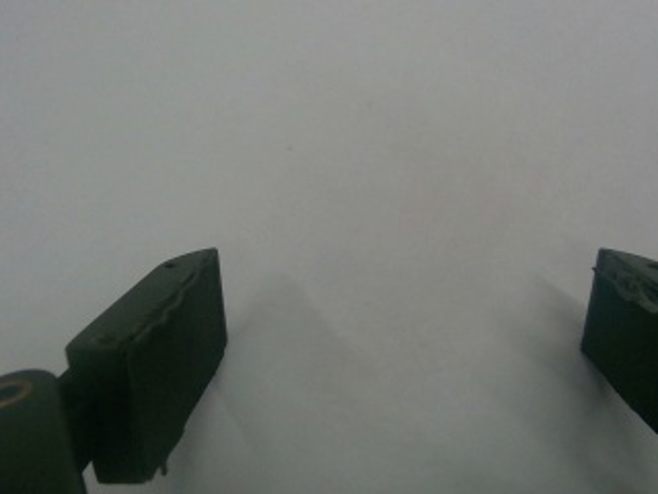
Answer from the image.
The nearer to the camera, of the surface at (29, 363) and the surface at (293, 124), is the surface at (29, 363).
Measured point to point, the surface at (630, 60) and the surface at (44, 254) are 187 mm apart.
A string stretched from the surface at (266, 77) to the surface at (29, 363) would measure 104 mm.
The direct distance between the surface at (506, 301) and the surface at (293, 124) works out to 80 mm.
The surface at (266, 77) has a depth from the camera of 147 mm.
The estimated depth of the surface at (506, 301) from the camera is 109 mm.
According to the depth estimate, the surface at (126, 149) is 138 mm from the camera.
